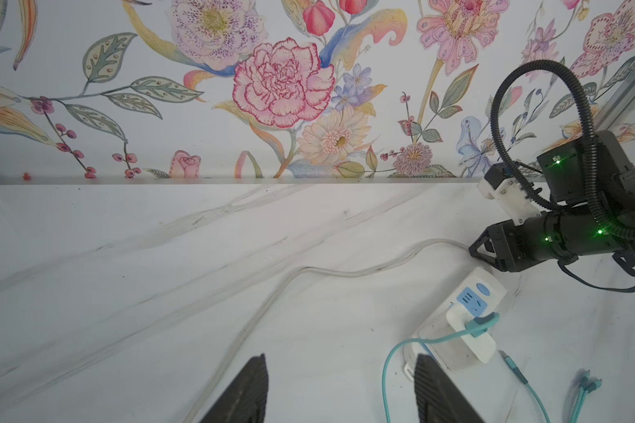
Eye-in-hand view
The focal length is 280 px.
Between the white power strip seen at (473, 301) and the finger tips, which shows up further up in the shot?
the white power strip seen at (473, 301)
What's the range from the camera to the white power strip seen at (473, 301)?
37.0 centimeters
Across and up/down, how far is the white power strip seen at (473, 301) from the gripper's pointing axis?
right by 17.6 centimeters, then down by 17.5 centimeters
